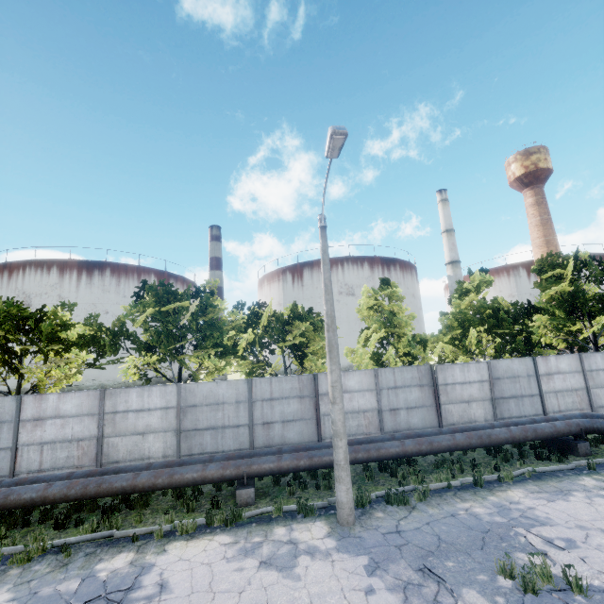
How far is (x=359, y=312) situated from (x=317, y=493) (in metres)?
10.8

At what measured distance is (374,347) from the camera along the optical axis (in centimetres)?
1750

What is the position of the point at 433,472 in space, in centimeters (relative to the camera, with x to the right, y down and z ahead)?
(487, 631, 1118)

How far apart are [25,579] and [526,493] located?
1322 centimetres

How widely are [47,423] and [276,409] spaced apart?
8799 mm

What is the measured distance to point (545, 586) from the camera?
222 inches

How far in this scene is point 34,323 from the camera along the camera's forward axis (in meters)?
15.5

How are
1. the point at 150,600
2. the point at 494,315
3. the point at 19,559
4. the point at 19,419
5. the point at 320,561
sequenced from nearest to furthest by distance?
the point at 150,600 → the point at 320,561 → the point at 19,559 → the point at 19,419 → the point at 494,315

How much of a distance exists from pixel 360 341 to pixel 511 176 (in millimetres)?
67006

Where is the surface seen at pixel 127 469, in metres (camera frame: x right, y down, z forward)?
(-5.77, 5.56, 10.02)

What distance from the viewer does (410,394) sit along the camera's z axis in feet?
46.5

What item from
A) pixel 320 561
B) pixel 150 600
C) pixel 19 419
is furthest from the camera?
pixel 19 419

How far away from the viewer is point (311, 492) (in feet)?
33.5

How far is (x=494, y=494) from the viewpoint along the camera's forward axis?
9.20 meters

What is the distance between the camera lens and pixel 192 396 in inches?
492

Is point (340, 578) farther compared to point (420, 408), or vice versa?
point (420, 408)

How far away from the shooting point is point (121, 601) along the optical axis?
5941 millimetres

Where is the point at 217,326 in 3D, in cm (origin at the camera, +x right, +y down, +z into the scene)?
(-401, 114, 1434)

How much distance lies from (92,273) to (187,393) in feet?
250

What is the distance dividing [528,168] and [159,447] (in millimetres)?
76669

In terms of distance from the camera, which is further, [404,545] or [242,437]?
[242,437]

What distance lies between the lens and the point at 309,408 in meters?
13.2

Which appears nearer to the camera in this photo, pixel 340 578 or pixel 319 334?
pixel 340 578
